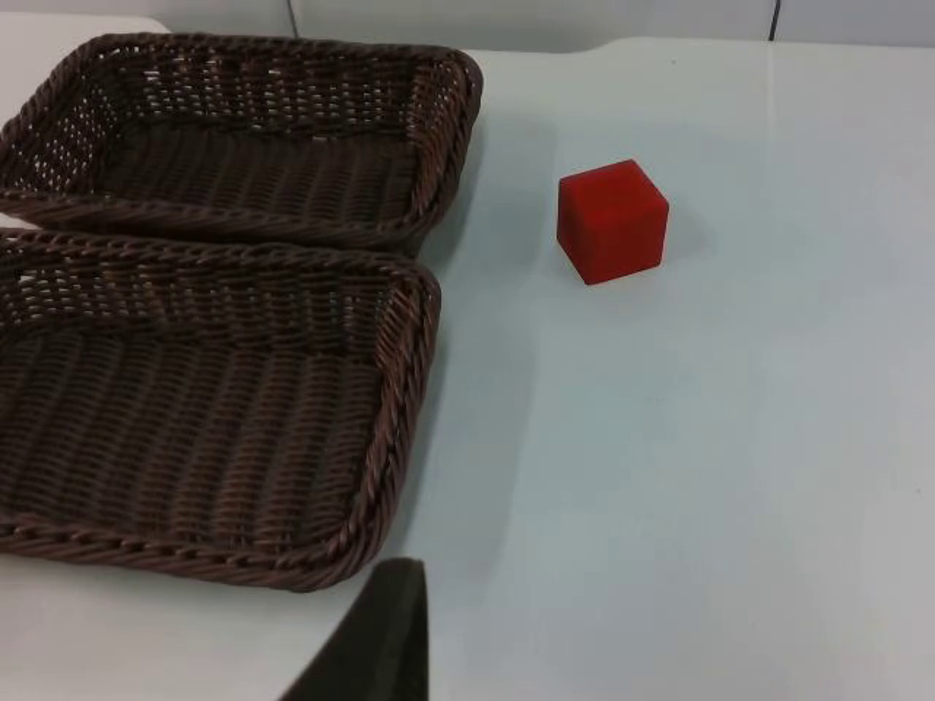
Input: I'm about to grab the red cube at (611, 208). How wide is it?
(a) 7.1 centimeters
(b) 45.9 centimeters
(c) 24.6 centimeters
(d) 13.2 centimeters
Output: (a) 7.1 centimeters
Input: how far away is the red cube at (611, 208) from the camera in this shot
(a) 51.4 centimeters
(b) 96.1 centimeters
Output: (a) 51.4 centimeters
